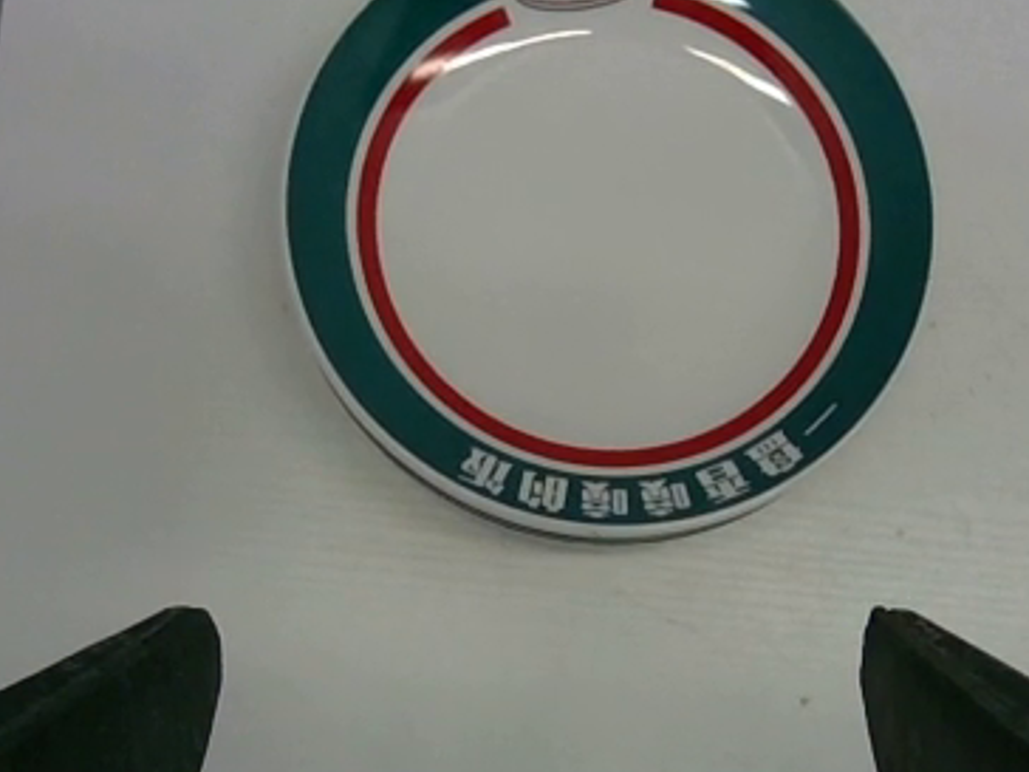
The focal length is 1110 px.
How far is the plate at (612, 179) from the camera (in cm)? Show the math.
Actual size ≈ 19.8 cm
Edge pixels: (286, 224), (928, 224)
Apparent size = 928 − 286 = 642 px
Distance from the camera = focal length × actual size ÷ apparent size = 1110 × 19.8 ÷ 642 = 34.2 cm
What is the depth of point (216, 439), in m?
0.353
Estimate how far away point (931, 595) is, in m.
0.361
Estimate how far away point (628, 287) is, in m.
0.357
